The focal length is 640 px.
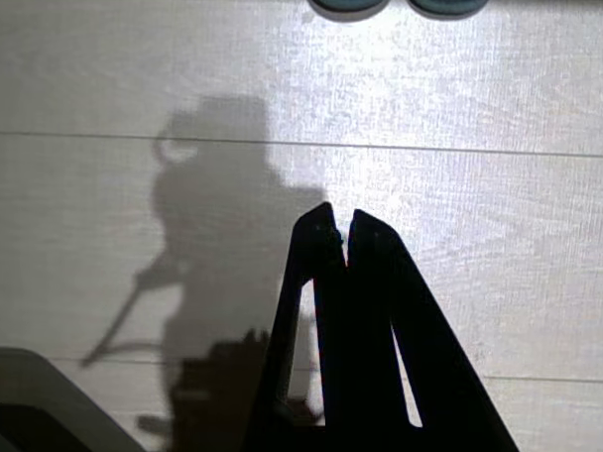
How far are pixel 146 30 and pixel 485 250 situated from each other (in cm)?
33.8

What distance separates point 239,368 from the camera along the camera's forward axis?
21.96 inches

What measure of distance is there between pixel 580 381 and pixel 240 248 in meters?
0.32

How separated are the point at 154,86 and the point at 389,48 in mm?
197

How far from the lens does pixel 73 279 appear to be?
55.0 cm

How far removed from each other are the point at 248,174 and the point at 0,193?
21.4 cm

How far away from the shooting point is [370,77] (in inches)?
20.94

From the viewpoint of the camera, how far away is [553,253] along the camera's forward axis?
0.54 meters

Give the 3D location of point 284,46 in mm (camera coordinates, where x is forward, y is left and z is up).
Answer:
(530, 15, 148)

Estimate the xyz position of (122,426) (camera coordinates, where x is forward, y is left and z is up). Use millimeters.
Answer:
(563, 161, -180)

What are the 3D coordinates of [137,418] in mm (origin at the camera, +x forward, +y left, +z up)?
(562, 148, -172)

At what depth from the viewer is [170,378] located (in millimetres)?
558

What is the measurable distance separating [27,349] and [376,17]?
1.356ft

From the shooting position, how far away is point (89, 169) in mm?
541

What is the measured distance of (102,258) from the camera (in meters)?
0.55

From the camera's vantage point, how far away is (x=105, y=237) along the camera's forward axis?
0.55 meters

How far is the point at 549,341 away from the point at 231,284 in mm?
280

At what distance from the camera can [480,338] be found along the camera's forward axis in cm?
55.0
